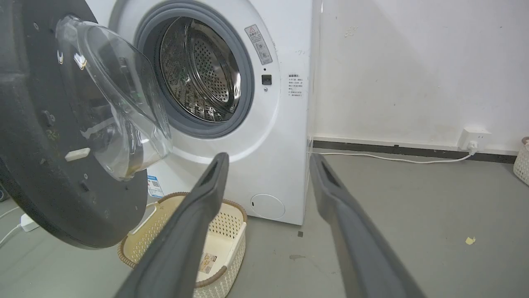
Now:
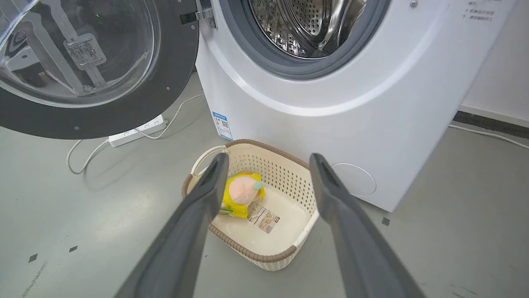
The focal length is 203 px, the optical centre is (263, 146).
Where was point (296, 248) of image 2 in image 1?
[227, 268]
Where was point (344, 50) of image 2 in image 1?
[236, 116]
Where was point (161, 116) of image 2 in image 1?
hidden
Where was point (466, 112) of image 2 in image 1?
[341, 142]
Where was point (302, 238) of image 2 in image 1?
[230, 257]
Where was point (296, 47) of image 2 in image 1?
[212, 112]
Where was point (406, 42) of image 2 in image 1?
[269, 109]
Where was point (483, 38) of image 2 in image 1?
[302, 104]
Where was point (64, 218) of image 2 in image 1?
out of view
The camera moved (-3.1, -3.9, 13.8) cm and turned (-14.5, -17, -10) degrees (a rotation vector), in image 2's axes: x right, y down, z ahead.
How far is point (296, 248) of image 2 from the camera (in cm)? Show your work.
In image 1: (227, 268)
Lens distortion: small
Without the rotation = (227, 268) rotated by (14.5, 17, 10) degrees = (274, 203)
Parallax in y = 203 - 248 = -45 px
Pixels from centre = 203 - 146 = 57 px
Depth = (focal length * move down - pixels from centre * move ahead) / parallax = (203 * (-3.9) - 57 * 13.8) / (-45) = (-791.7 - 786.6) / (-45) = -1578.3 / (-45) = 35.1 cm
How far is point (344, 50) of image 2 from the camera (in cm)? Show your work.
In image 1: (236, 116)
Lens distortion: small
Without the rotation = (236, 116) rotated by (14.5, 17, 10) degrees = (308, 60)
Parallax in x = 308 - 344 = -36 px
Pixels from centre = 308 - 263 = 45 px
Depth = (focal length * move right - pixels from centre * move ahead) / parallax = (203 * (-3.1) - 45 * 13.8) / (-36) = (-629.3 - 621) / (-36) = -1250.3 / (-36) = 34.7 cm
